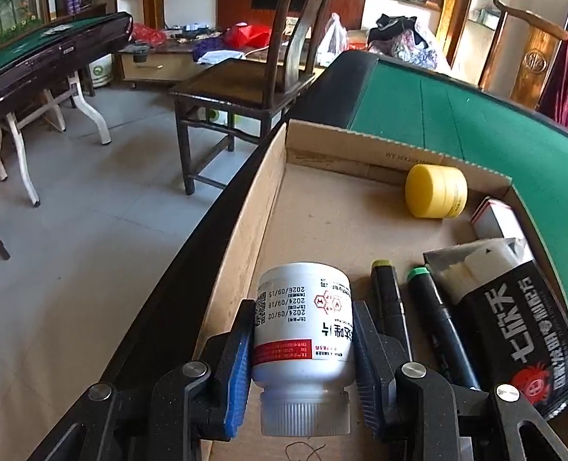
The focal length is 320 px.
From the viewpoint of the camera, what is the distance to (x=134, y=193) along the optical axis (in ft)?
4.398

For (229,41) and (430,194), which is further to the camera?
(229,41)

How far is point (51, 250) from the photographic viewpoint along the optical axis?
3.578 feet

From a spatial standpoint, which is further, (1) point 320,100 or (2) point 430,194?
(1) point 320,100

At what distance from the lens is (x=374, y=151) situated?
0.753 feet

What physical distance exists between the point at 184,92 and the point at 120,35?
0.688 m

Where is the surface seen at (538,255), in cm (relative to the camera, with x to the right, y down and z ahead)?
(18.1, 1.7, 17.6)

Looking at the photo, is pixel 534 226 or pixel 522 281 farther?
pixel 534 226

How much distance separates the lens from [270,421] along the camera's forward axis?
79 mm

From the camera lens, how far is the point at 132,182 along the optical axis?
1.389m

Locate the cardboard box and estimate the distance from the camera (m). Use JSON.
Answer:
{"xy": [263, 187], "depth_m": 0.193}

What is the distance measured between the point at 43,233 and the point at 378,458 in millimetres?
1534

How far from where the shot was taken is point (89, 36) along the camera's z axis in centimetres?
101.4

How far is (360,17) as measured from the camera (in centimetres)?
172.6

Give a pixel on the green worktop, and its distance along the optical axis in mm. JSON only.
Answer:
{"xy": [538, 140], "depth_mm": 390}

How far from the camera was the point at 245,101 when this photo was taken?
947 millimetres

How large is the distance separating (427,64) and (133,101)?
6.325 feet

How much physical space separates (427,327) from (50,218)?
158.4 centimetres

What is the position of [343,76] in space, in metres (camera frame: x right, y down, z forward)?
(0.087, -0.232, 0.436)
